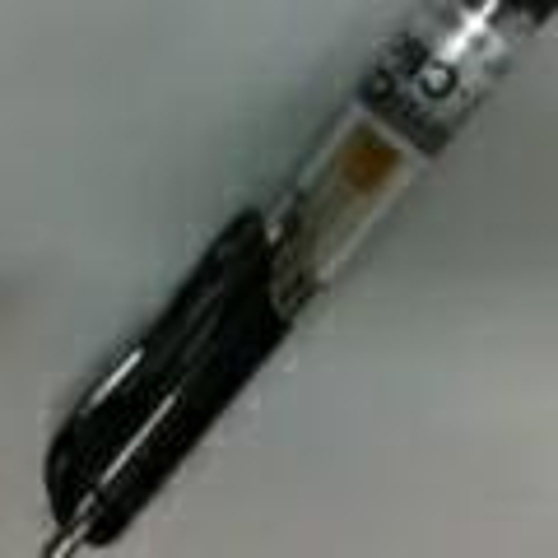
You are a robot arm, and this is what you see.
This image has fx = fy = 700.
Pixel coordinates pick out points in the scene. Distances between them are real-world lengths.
Input: I'd like to know the distance between pixel x=113, y=453 and pixel x=420, y=411.
Output: about 43 millimeters
Input: camera to pixel x=285, y=197 distance pls
Output: about 86 millimeters
Input: i need the depth for pixel x=420, y=411
Output: about 102 millimeters
Input: What's the depth of pixel x=258, y=420 in this frame?
Output: about 103 millimeters
Input: Measure the straight-line distance from pixel x=258, y=420 to pixel x=285, y=197.
Output: about 35 millimeters
Input: Given 70 millimeters, is pixel x=471, y=332 nearer the camera than that? (Y/N)
Output: N
